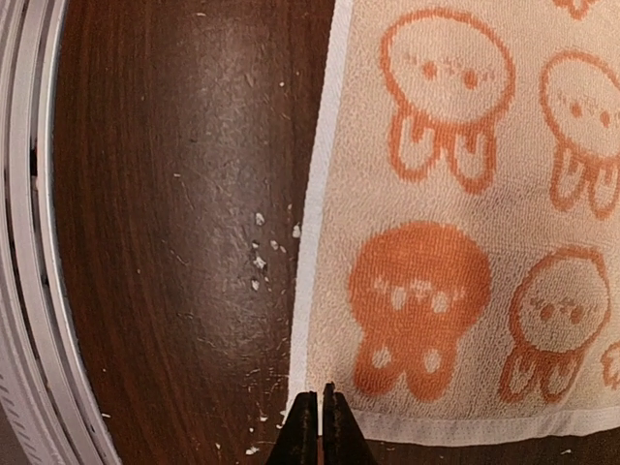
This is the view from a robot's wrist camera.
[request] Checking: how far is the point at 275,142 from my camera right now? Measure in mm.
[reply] Approximately 107 mm
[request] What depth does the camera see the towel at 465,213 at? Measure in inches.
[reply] Approximately 4 in
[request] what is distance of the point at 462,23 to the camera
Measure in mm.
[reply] Approximately 93 mm
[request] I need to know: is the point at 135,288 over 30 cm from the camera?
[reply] No
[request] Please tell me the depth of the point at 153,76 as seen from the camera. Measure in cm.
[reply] Approximately 11 cm
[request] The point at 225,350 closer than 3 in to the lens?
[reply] No
